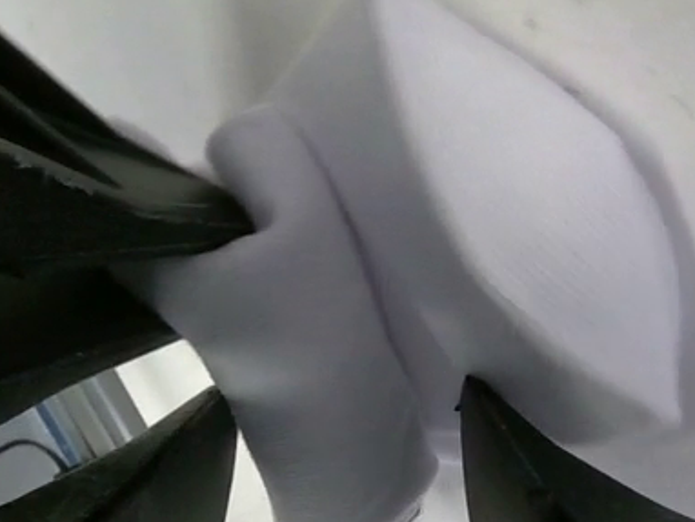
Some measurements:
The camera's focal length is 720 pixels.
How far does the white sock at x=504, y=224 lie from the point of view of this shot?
11.9 cm
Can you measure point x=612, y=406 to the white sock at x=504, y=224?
3.7 cm
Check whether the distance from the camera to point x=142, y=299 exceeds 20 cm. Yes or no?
No
